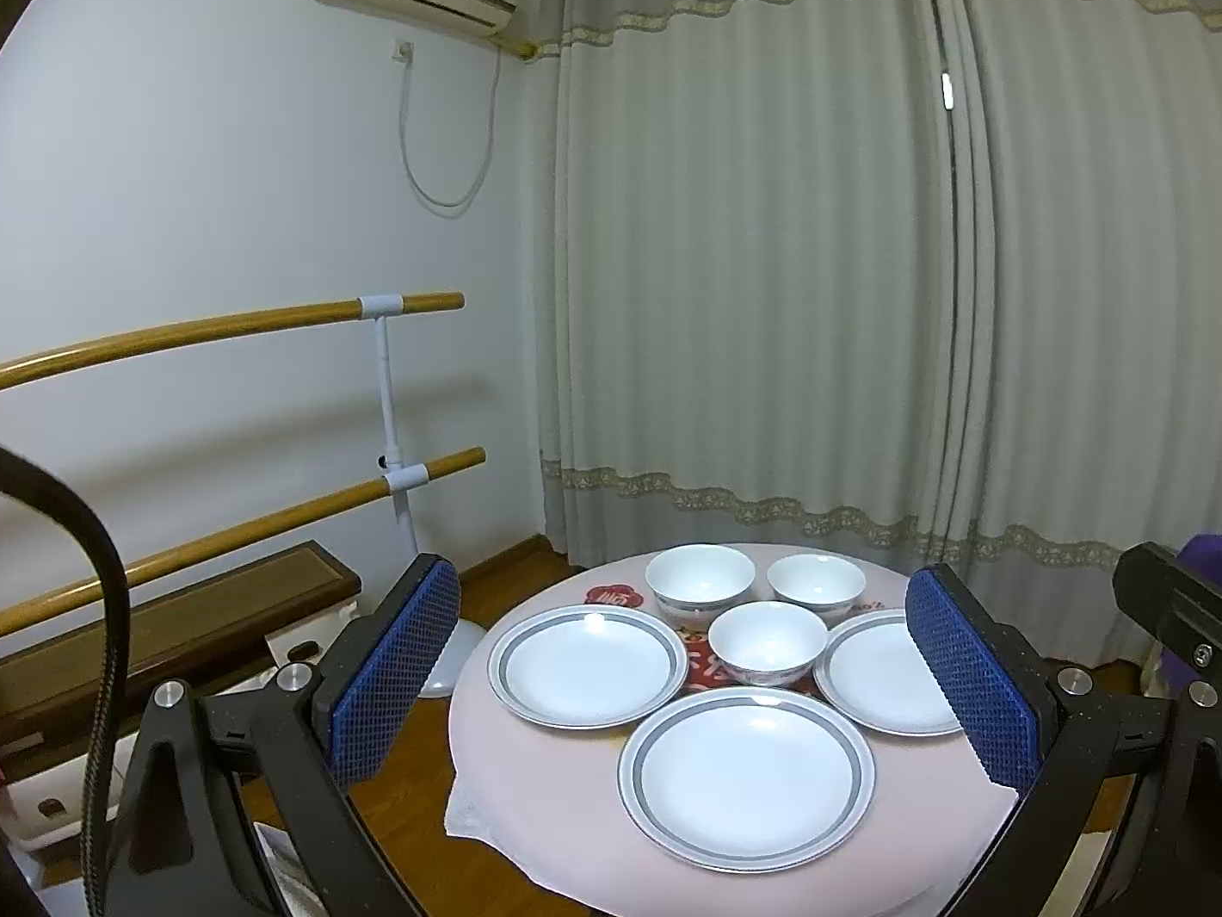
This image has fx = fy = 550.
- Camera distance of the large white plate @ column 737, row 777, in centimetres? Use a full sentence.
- The distance from the camera to the large white plate @ column 737, row 777 is 34.2 centimetres.
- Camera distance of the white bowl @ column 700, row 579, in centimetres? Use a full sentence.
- The distance from the camera to the white bowl @ column 700, row 579 is 59.9 centimetres.
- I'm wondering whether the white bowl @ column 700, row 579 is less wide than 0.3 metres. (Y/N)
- Y
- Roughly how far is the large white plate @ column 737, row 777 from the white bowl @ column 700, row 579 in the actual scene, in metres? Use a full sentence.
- Taking depth into account, the large white plate @ column 737, row 777 and the white bowl @ column 700, row 579 are 0.272 metres apart.
